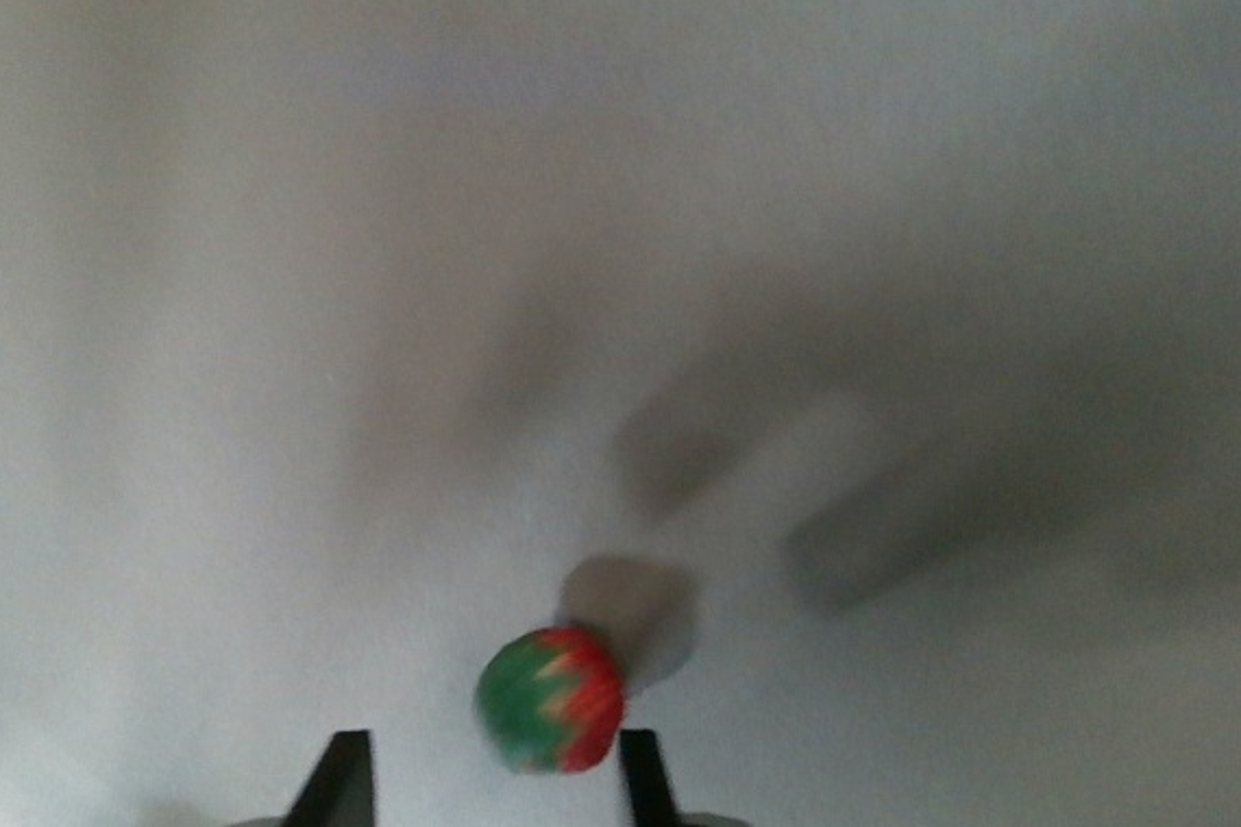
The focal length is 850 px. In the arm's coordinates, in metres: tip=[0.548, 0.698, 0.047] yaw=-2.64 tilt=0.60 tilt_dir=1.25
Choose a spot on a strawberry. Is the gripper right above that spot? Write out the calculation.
Strawberry: pixel (549, 701)
Going straight down, the gripper lands at: (533, 713)
Error right in the image ≈ 0.003 m
Error up in the image ≈ 0.003 m
Image right, in the arm's axes = (cos(yaw), sin(yaw)) = (cos(-2.64), sin(-2.64)) = (-0.877, -0.481)
Image up, in the arm's axes = (-sin(yaw), cos(yaw)) = (0.481, -0.877)
Move = error right × image right + error up × image up = 0.003 × (-0.877, -0.481) + 0.003 × (0.481, -0.877) = (-0.001, -0.004) m
Target = tip + move = (0.548, 0.698) + (-0.001, -0.004) = (0.547, 0.694) m
Distance to move = √((-0.001)² + (-0.004)²) = 0.004 m
Lined up (within 0.02 m)? 0.004 < 0.02, so yes
